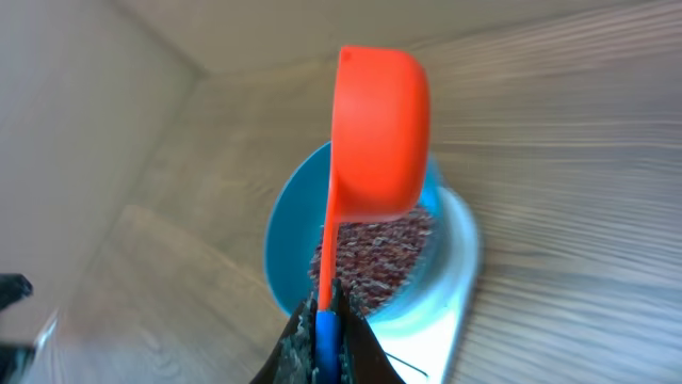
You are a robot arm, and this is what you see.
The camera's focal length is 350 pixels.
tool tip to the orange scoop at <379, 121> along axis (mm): 27
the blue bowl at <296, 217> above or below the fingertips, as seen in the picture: above
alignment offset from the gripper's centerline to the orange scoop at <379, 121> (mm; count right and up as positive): [12, 48]
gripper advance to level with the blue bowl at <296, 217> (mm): 226
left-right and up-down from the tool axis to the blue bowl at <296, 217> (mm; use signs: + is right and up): [-42, -93]
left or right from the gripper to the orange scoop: right
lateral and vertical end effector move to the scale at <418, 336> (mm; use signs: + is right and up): [64, -152]
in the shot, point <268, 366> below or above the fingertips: below
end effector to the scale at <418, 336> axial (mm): 133
